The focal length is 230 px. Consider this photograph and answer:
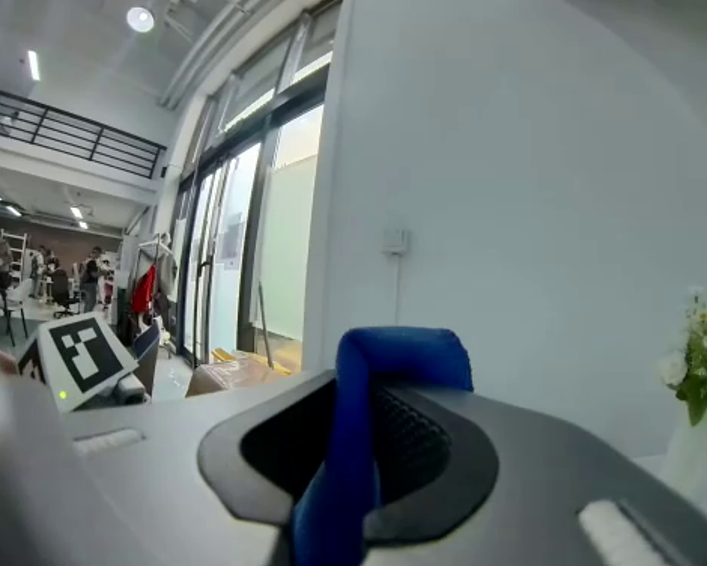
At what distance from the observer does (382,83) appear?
2.451 ft

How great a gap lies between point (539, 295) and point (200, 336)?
103.08 inches

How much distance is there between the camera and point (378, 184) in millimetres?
753

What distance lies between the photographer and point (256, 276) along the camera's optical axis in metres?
1.621

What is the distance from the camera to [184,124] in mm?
2852

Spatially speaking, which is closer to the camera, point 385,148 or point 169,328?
point 385,148

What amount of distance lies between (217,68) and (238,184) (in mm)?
2824

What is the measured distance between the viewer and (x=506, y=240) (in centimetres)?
52.7

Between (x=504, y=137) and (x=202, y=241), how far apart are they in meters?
2.564

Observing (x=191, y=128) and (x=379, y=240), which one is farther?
(x=191, y=128)

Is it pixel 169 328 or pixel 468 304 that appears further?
pixel 169 328

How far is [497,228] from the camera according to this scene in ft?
1.771

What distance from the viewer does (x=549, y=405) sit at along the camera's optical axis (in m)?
0.439

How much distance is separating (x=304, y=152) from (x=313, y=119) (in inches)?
11.16

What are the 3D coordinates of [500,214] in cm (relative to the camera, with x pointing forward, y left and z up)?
(53.4, -39.6, 17.8)

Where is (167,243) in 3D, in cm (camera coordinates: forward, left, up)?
(246.9, 242.2, 47.3)

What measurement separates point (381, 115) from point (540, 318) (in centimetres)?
87.3

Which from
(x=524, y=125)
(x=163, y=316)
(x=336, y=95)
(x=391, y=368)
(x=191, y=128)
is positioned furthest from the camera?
(x=191, y=128)

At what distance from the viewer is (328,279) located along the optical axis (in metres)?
0.855

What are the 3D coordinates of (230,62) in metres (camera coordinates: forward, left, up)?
(2.387, 1.959, 3.408)

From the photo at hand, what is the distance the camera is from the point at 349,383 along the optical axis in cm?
9.1

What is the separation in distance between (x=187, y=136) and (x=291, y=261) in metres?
3.701

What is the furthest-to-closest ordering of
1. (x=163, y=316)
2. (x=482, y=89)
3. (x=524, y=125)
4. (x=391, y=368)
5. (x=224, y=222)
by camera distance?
(x=163, y=316)
(x=224, y=222)
(x=482, y=89)
(x=524, y=125)
(x=391, y=368)
